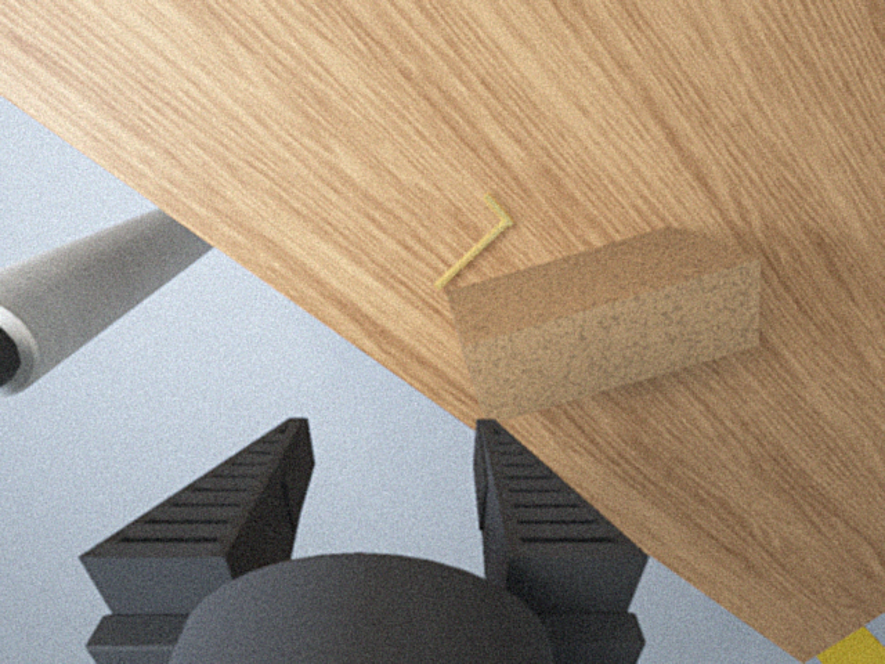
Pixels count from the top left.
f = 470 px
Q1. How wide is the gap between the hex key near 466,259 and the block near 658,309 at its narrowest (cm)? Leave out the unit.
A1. 0.6

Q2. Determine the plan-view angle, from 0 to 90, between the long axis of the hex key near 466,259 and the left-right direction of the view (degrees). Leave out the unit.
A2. 43

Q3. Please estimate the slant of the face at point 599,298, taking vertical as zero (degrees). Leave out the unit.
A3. 1

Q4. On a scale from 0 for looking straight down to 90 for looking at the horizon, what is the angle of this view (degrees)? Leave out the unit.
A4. 25

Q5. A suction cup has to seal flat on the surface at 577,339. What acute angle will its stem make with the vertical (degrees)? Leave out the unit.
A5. 0

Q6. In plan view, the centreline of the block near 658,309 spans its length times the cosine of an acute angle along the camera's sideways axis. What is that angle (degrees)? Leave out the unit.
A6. 15

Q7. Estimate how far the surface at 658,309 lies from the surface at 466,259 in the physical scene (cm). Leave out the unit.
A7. 15.1

